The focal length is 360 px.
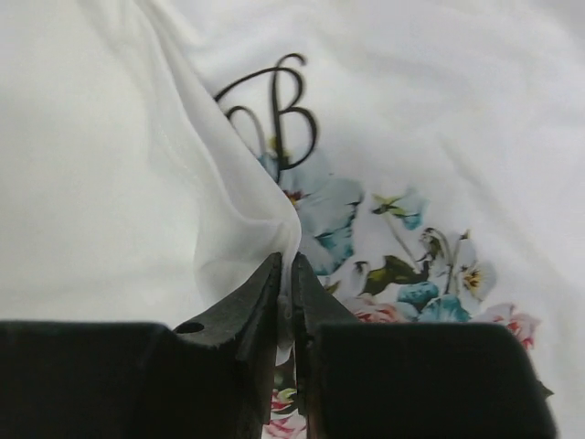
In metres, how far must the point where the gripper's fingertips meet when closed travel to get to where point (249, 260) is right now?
0.016

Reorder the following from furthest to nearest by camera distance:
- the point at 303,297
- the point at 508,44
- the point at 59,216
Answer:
1. the point at 508,44
2. the point at 59,216
3. the point at 303,297

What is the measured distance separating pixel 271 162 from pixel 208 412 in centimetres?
11.4

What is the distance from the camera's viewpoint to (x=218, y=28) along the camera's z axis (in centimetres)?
13.4

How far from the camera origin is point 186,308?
15.0 cm

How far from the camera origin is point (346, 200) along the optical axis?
15.7cm

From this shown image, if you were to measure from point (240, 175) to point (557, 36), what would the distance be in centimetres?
15.3

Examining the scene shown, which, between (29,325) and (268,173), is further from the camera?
(268,173)

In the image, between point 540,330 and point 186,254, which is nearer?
point 186,254

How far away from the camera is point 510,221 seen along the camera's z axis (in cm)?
17.3

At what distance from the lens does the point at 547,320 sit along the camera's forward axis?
0.189 m

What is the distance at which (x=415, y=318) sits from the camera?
174 mm

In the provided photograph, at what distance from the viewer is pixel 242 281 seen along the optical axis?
15.0 cm

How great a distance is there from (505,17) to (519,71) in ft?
0.078

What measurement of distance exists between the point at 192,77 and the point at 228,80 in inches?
0.52

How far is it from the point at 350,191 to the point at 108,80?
103mm

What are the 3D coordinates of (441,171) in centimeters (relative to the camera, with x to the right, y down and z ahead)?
(6.4, -2.1, 16.2)

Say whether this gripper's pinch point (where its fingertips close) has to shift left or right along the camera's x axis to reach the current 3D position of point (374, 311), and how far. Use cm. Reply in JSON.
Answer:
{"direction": "right", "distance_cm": 4.0}

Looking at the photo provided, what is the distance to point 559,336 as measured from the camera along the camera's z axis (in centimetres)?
19.2

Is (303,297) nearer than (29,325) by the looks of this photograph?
No

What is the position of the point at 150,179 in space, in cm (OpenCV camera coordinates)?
(-5.7, -1.5, 13.8)

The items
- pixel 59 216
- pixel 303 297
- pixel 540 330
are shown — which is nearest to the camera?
pixel 303 297

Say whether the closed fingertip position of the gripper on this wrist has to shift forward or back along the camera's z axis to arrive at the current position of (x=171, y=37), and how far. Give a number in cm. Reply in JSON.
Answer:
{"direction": "back", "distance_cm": 1.9}

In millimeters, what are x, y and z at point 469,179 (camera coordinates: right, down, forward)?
(78, -18, 165)

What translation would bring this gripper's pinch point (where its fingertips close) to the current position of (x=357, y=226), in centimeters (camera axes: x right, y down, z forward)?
(3.1, -1.5, 1.0)

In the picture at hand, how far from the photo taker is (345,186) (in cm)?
15.5

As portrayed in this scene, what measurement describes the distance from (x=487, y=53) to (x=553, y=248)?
102mm
